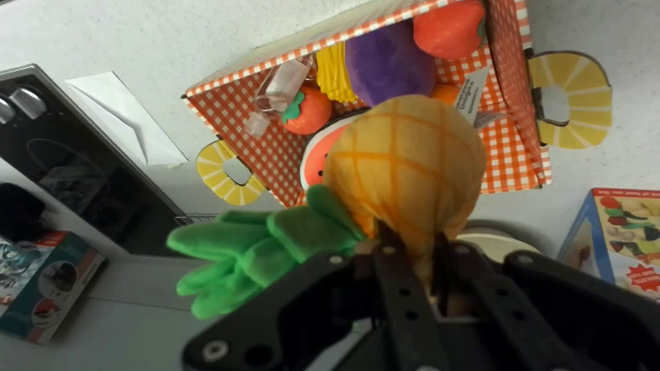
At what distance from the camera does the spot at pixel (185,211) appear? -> ~0.709 metres
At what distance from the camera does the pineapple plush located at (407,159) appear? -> ~0.148 metres
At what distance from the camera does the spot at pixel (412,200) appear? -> ~0.146 metres
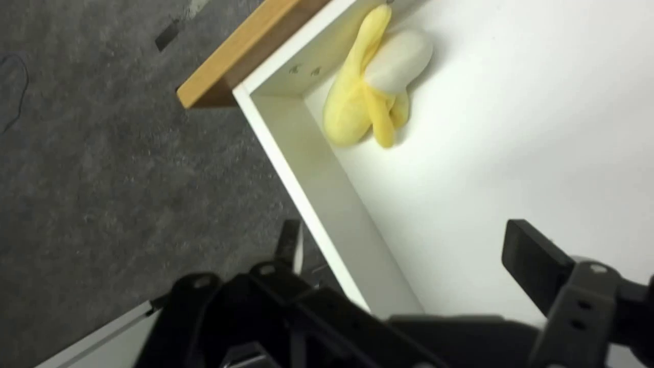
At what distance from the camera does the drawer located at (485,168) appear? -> ~0.347 metres
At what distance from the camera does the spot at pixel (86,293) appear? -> ~1.902 metres
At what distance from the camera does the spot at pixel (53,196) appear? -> ~1.816 metres
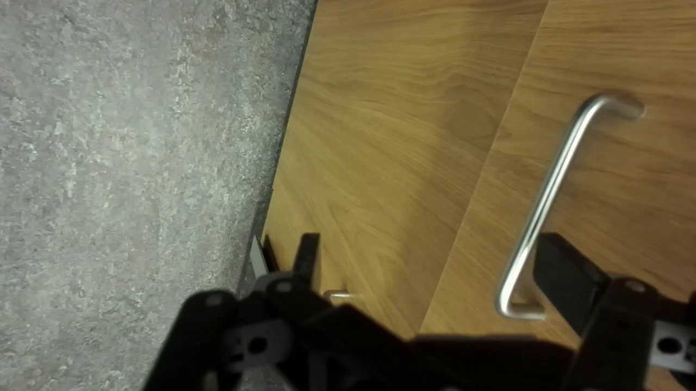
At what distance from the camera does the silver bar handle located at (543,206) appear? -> ~0.184 metres
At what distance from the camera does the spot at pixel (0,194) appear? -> ~0.760 metres
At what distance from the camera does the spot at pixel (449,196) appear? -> ~0.313 metres
